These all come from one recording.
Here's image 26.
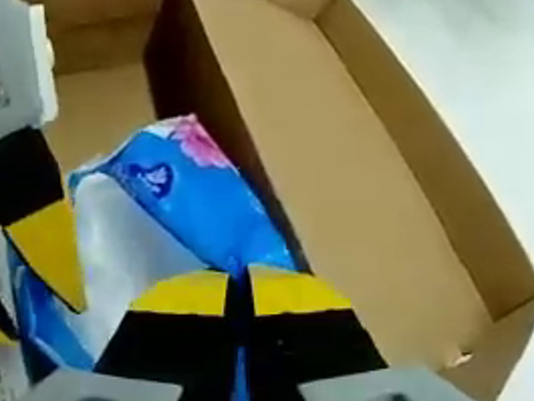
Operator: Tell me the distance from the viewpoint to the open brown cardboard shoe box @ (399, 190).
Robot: ~26.7 cm.
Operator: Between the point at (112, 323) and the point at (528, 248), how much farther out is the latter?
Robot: ~15.4 cm.
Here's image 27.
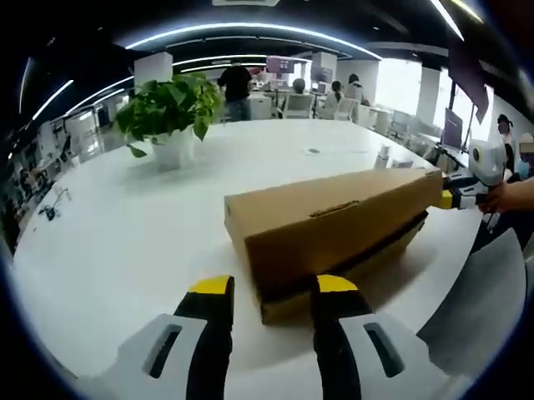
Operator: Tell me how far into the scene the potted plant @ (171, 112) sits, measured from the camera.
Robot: ~36.0 cm.
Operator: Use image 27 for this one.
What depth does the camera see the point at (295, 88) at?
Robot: ~217.0 cm.
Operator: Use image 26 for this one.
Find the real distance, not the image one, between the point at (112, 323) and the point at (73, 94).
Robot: ~21.6 cm.
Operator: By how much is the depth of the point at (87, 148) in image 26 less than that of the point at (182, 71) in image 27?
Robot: 415.0 cm.
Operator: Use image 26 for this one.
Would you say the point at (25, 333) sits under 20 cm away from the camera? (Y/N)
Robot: Y.
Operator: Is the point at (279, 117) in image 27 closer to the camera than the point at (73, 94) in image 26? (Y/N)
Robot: N.
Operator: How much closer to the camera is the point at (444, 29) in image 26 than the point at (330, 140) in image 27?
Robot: 33.2 cm.
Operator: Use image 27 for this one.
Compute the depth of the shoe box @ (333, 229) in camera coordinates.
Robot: ~11.1 cm.
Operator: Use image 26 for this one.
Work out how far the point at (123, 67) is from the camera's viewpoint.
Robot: ~31.2 cm.
